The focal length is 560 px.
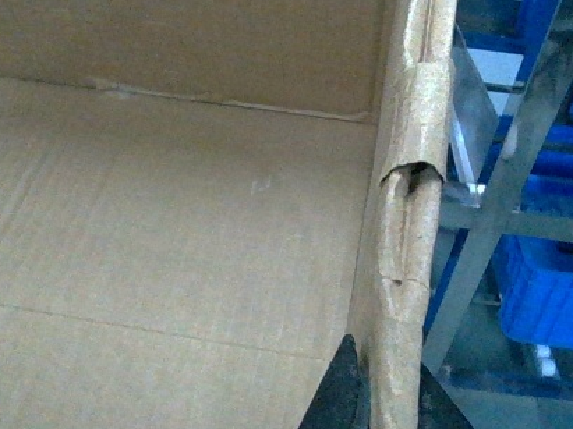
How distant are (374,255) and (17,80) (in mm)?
334

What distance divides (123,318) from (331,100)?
0.522ft

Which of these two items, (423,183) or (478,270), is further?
(478,270)

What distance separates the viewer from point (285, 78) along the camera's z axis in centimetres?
30.7

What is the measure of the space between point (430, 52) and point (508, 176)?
0.47 m

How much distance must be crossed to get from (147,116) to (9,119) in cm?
8.0

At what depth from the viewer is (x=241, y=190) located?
0.30 m

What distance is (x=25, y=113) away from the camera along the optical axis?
0.34 metres

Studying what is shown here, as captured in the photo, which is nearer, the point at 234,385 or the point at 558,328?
the point at 234,385

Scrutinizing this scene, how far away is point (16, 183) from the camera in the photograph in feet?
1.03

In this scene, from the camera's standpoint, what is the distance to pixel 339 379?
0.08 metres

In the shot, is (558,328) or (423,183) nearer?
(423,183)

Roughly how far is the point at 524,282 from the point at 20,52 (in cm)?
73.5

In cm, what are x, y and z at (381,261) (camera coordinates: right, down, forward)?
(1.4, 0.7, 8.0)

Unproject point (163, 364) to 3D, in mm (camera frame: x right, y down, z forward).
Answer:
(-56, 69, 259)

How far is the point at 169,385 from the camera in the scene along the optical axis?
0.25 m

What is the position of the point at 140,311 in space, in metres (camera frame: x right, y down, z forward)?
(-0.070, 0.047, 0.272)

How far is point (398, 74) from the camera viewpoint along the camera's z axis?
0.10m

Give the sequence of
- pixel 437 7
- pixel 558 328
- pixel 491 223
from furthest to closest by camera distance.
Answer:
pixel 558 328 → pixel 491 223 → pixel 437 7

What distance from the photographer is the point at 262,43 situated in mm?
289

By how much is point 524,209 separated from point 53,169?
46.1 cm

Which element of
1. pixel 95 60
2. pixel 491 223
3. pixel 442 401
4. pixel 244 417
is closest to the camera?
pixel 442 401

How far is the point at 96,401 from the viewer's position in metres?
0.25
